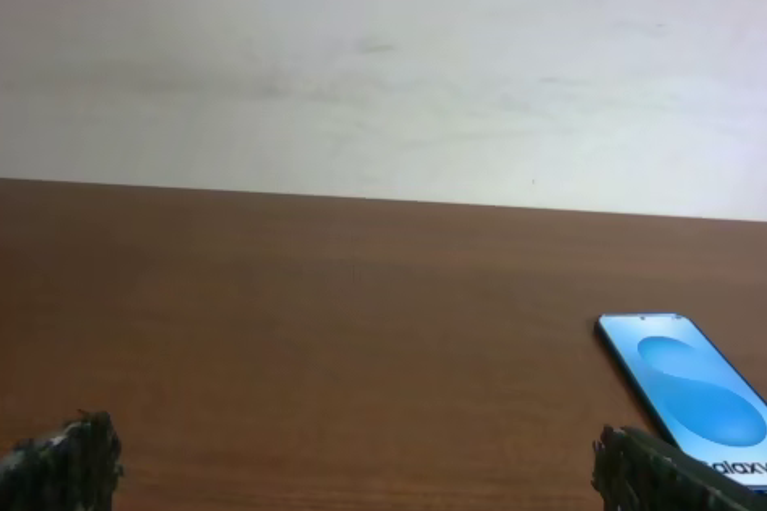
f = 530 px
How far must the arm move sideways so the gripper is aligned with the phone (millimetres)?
Right by 217 mm

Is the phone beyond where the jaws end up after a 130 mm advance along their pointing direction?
Yes

